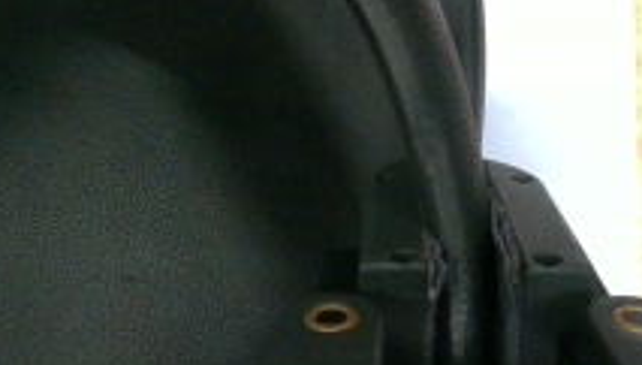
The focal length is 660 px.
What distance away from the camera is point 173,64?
0.484 ft

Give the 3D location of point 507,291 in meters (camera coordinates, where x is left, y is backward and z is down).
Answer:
(-0.024, -0.081, 0.014)

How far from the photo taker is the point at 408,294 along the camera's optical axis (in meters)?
0.078

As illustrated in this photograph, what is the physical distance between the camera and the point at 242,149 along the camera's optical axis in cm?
14.0

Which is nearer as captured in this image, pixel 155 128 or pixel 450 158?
pixel 450 158

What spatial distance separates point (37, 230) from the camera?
140 millimetres

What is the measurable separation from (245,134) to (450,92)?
63 millimetres

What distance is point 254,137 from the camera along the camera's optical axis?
140 millimetres

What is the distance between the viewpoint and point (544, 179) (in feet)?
0.714

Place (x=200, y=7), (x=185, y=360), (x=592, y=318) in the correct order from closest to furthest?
(x=592, y=318) → (x=185, y=360) → (x=200, y=7)

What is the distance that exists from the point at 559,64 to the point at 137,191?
0.536 feet

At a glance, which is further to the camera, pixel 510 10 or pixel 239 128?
pixel 510 10

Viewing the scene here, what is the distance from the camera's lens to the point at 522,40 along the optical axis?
0.238 m

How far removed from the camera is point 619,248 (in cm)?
20.7

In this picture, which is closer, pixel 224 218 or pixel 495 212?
pixel 495 212

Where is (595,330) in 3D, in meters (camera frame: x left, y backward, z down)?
(-0.030, -0.068, 0.016)

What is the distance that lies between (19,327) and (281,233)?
0.055 m

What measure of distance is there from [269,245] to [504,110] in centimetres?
12.8

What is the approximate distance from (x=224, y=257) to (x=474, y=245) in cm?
6.1

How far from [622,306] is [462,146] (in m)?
0.029

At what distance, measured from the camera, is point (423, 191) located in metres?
0.088

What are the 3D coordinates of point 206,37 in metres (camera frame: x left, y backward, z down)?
(0.025, -0.147, -0.032)

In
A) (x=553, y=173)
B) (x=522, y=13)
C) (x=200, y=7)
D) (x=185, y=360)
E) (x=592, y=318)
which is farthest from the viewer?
(x=522, y=13)
